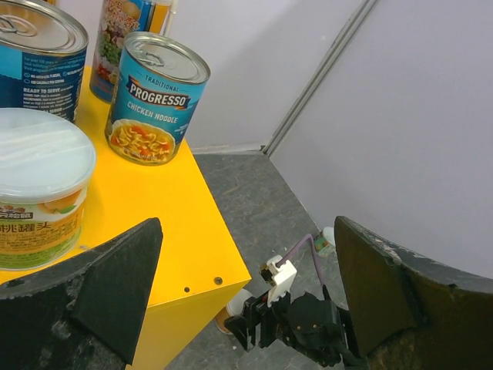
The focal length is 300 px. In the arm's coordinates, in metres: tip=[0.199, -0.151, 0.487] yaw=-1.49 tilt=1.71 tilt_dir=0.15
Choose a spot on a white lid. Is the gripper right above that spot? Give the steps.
White lid: at (47, 154)
Spot straight below the gripper: (168, 327)
Error right in the image: about -0.111 m
Error up in the image: about 0.050 m
Image right, in the arm's axes = (cos(yaw), sin(yaw)) = (cos(-1.49), sin(-1.49)) = (0.081, -0.997)
Image up, in the arm's axes = (-sin(yaw), cos(yaw)) = (0.997, 0.081)
Move = error right * image right + error up * image up = -0.111 * (0.081, -0.997) + 0.050 * (0.997, 0.081) = (0.041, 0.115) m
New position = tip + move = (0.199, -0.151) + (0.041, 0.115) = (0.240, -0.036) m
Length of the move = sqrt(0.041^2 + 0.115^2) = 0.122 m
Lined up (within 0.02 m)? 0.122 >= 0.02, so no
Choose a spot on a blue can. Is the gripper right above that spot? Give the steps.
Blue can: at (163, 76)
Spot straight below the gripper: (168, 327)
Error right in the image: about -0.069 m
Error up in the image: about 0.161 m
Image right, in the arm's axes = (cos(yaw), sin(yaw)) = (cos(-1.49), sin(-1.49)) = (0.081, -0.997)
Image up, in the arm's axes = (-sin(yaw), cos(yaw)) = (0.997, 0.081)
Move = error right * image right + error up * image up = -0.069 * (0.081, -0.997) + 0.161 * (0.997, 0.081) = (0.155, 0.082) m
New position = tip + move = (0.199, -0.151) + (0.155, 0.082) = (0.354, -0.069) m
Length of the move = sqrt(0.155^2 + 0.082^2) = 0.175 m
Lined up (within 0.02 m)? 0.175 >= 0.02, so no
